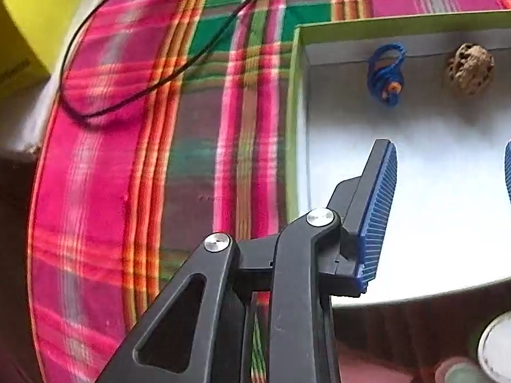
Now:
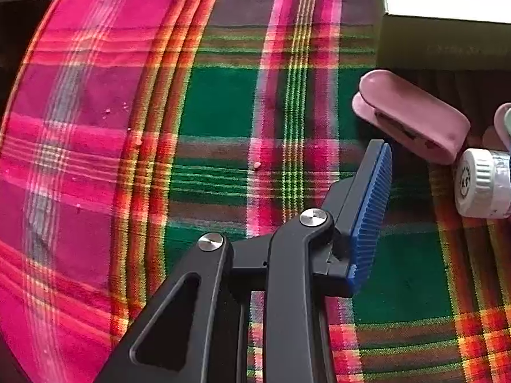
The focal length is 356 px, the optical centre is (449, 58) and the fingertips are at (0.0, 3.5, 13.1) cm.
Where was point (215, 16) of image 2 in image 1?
[164, 237]
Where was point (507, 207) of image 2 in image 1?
out of view
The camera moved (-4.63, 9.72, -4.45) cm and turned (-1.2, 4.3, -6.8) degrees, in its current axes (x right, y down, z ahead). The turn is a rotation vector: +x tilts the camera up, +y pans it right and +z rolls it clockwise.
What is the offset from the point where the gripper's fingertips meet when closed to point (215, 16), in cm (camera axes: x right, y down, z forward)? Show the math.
Same point in image 1: (164, 237)
Lens distortion: too large to triangulate
Depth by eye ≈ 16.0 cm
Right of the camera ≈ -12.5 cm
Down from the camera ≈ -2.2 cm
Offset = (right, down, depth) - fingertips = (-12.5, -2.2, 16.0) - (0.0, 3.5, 13.1) = (-12.5, -5.7, 2.9) cm
Between the fingers? no
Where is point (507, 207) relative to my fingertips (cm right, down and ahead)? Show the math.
Same point in image 1: out of view, so can't triangulate
Depth by eye ≈ 12.2 cm
Right of the camera ≈ 2.1 cm
Down from the camera ≈ 5.5 cm
Offset = (right, down, depth) - fingertips = (2.1, 5.5, 12.2) - (0.0, 3.5, 13.1) = (2.1, 2.0, -0.9) cm
Between the fingers? maybe
